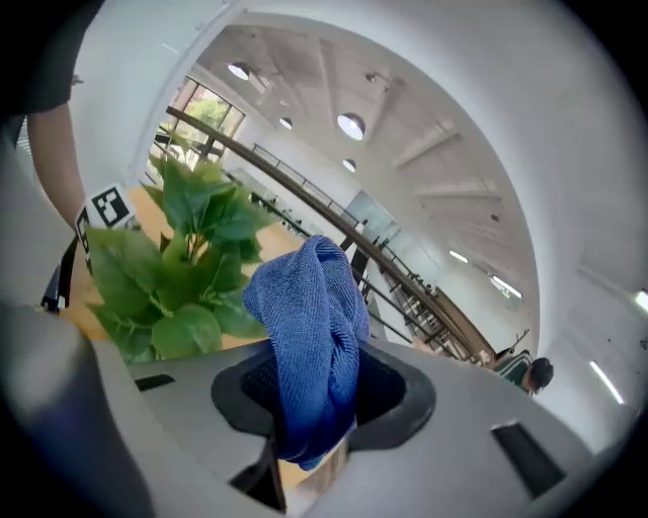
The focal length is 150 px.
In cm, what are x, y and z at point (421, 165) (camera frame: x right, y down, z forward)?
(241.0, -236.0, 305.9)

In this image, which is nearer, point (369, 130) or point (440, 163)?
point (440, 163)

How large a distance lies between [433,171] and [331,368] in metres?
4.381

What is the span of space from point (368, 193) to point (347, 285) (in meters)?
5.243

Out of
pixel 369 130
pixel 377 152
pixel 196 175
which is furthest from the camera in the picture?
pixel 377 152

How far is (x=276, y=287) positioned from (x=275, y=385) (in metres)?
0.057

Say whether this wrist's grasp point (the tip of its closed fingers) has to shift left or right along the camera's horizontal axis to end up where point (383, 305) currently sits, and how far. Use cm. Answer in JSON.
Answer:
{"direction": "right", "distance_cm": 137.9}

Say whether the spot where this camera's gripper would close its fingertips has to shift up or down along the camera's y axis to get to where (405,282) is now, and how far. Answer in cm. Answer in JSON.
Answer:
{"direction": "down", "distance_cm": 11.4}

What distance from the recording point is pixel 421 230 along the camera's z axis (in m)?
4.687

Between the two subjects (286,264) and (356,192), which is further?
(356,192)

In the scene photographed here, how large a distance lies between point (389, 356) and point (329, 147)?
533.6 cm

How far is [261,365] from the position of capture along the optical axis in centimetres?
6.2

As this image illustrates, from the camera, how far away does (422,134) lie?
2223 millimetres

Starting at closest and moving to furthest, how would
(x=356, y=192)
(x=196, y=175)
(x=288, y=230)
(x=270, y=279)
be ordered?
(x=270, y=279) → (x=196, y=175) → (x=288, y=230) → (x=356, y=192)

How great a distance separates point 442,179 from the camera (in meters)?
2.802

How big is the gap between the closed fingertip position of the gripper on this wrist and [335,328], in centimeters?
3.3

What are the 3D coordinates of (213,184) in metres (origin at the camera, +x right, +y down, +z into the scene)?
(-0.137, -0.094, 0.154)

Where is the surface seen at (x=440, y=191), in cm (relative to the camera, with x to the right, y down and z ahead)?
(288.7, -170.9, 307.0)

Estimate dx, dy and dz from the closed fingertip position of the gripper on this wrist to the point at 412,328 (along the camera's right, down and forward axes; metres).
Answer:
(1.894, 1.397, 2.753)

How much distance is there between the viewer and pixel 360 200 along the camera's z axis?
4.916m

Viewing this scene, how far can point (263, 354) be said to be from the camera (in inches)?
2.73

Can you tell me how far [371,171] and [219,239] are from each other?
5136 millimetres

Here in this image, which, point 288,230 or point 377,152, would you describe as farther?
point 377,152

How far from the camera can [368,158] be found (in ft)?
13.362

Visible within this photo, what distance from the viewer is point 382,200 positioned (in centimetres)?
456.6

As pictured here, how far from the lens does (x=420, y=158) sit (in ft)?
9.500
